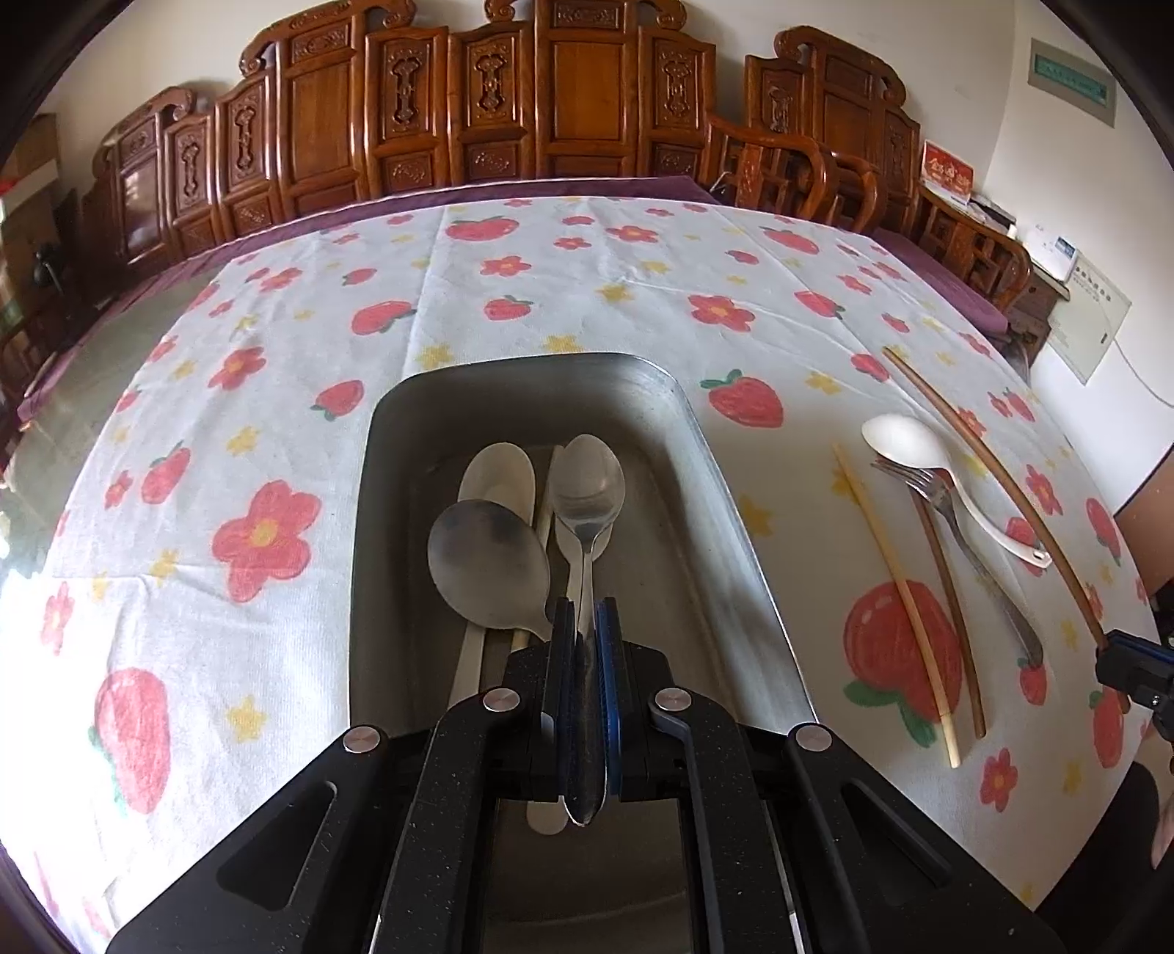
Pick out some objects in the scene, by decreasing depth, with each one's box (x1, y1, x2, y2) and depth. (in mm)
- carved wooden armchair: [698, 114, 839, 222], 671 mm
- white plastic spoon: [861, 414, 1052, 568], 225 mm
- metal fork: [872, 458, 1043, 667], 207 mm
- wooden chopstick: [832, 443, 961, 768], 194 mm
- metal tray: [349, 354, 813, 952], 186 mm
- white plastic spoon: [448, 443, 536, 707], 182 mm
- wooden chopstick: [511, 445, 563, 652], 160 mm

